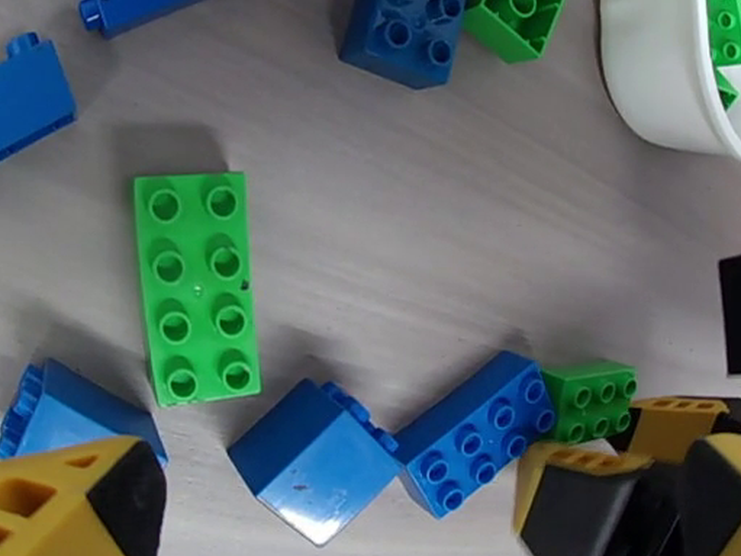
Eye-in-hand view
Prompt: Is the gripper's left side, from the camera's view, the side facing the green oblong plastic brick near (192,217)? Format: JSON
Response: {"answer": "yes"}

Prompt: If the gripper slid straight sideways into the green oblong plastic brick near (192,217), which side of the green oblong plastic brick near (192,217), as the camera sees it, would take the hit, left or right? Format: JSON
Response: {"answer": "right"}

